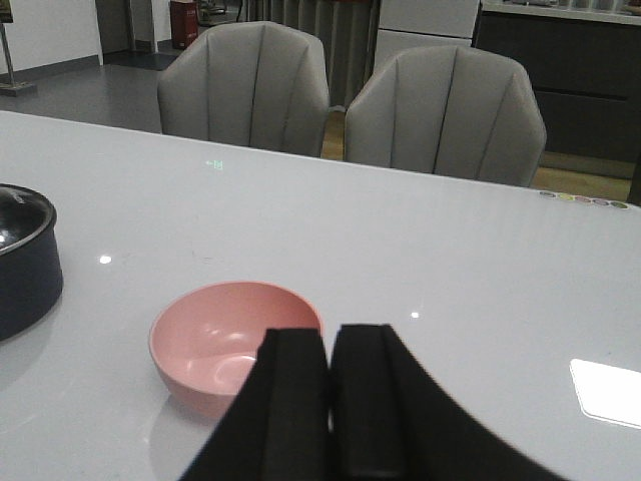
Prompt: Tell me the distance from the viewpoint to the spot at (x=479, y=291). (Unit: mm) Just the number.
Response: 564

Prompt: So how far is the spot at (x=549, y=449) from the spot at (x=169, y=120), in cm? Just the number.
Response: 126.3

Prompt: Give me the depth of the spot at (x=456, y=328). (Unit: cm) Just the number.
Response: 50.2

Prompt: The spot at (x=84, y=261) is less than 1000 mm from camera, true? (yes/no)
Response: yes

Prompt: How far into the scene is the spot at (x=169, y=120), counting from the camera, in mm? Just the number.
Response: 1391

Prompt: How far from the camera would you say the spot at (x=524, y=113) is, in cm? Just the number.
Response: 115.9

